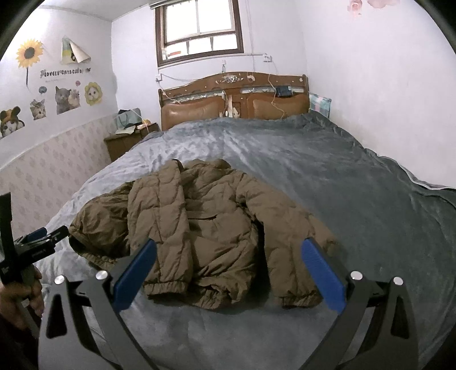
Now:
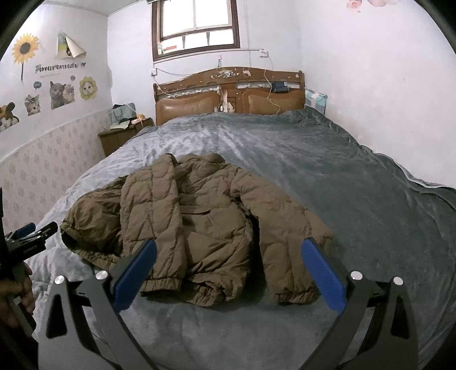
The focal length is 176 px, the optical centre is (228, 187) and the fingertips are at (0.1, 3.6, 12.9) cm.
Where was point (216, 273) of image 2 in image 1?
[222, 277]
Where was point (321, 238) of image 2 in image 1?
[325, 243]
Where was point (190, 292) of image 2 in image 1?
[196, 295]
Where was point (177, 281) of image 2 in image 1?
[183, 285]
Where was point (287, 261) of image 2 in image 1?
[291, 266]
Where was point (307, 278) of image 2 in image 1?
[310, 282]
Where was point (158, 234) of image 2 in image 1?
[165, 239]
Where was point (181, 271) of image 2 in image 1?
[188, 275]
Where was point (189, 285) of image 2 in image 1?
[195, 289]
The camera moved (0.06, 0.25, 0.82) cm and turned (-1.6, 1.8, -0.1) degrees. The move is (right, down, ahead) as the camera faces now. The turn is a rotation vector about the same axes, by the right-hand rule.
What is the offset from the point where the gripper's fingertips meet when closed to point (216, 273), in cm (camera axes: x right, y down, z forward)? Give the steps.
In image 1: (222, 277)
Lens distortion: small
Corrected for the turn = (222, 277) rotated by (1.6, -1.8, 0.1) degrees = (216, 271)
Shift in y = 271 - 273 = -2 px, too small to triangulate
Depth by eye ≈ 27.5 cm
Right of the camera ≈ -2.1 cm
Down from the camera ≈ 14.8 cm
From the fingertips = (right, down, depth) - fingertips = (-2.1, 14.8, 27.5) - (0.1, 3.6, 12.9) = (-2.2, 11.2, 14.6) cm
Between the fingers? no
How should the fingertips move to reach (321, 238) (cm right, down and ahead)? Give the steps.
In image 1: (325, 243)
Lens distortion: too large to triangulate
Depth by eye ≈ 26.7 cm
Right of the camera ≈ 16.3 cm
Down from the camera ≈ 9.0 cm
From the fingertips = (right, down, depth) - fingertips = (16.3, 9.0, 26.7) - (0.1, 3.6, 12.9) = (16.2, 5.4, 13.8) cm
Between the fingers? no
